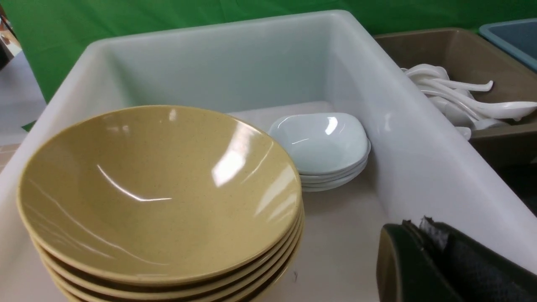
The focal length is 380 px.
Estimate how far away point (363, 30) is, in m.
0.535
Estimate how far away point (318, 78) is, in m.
0.640
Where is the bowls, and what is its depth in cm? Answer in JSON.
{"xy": [160, 189], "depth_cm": 38.4}
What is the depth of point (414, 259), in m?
0.094
